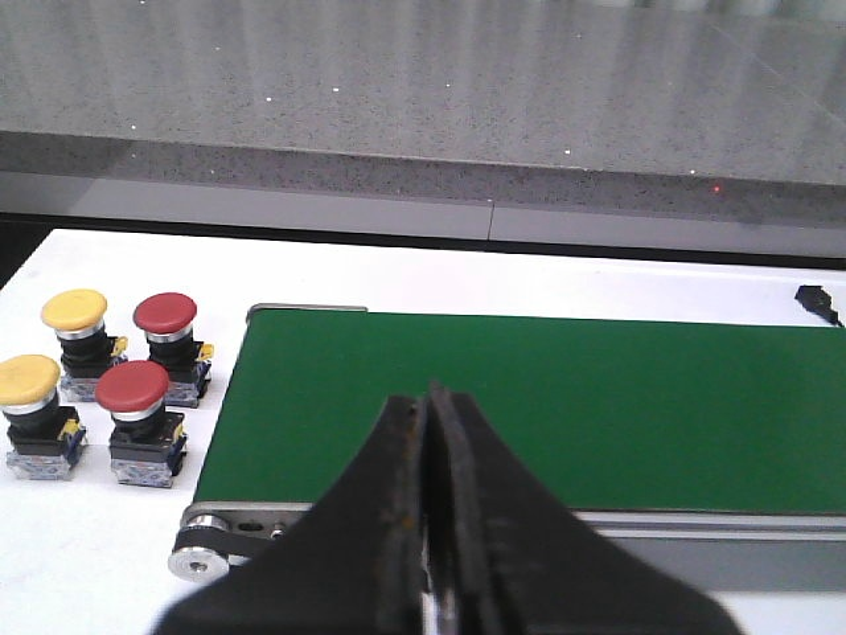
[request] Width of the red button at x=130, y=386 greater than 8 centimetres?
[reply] nope
